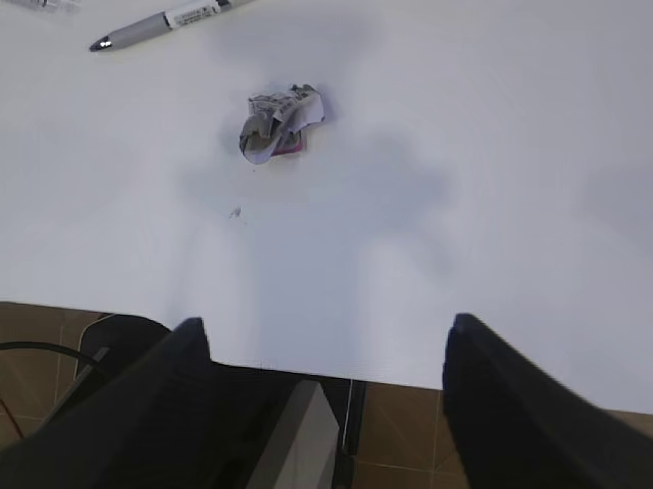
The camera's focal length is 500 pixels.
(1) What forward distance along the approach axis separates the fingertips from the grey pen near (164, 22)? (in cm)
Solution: 24.8 cm.
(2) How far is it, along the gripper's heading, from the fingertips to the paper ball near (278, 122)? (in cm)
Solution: 19.3 cm.
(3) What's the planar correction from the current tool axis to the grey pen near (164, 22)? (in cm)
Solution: Left 9.6 cm, then up 5.8 cm.
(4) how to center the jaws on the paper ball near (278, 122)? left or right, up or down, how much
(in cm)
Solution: Left 2.3 cm, then up 0.7 cm.
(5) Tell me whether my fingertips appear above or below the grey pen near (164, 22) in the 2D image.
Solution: Below.
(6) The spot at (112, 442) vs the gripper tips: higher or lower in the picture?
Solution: Lower.
